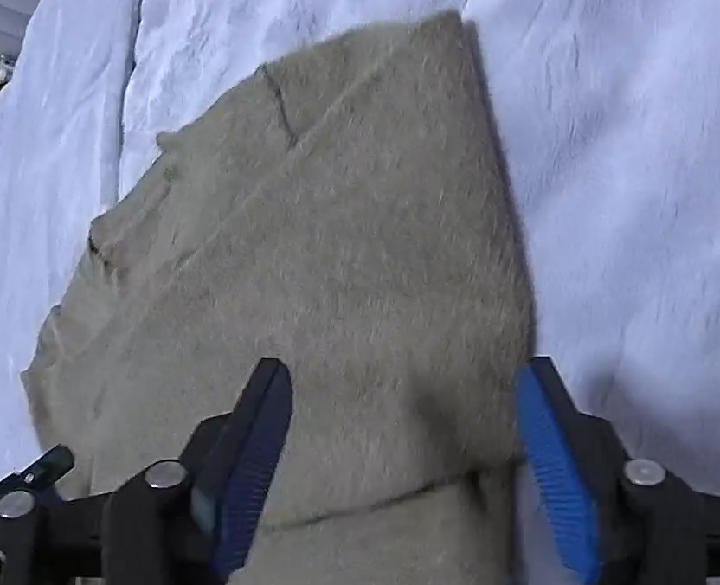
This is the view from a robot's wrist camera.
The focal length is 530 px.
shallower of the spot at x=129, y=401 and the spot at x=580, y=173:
The spot at x=580, y=173
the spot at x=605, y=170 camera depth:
14.0 cm
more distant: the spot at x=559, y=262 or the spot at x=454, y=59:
The spot at x=454, y=59
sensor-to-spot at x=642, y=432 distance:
12.8 cm
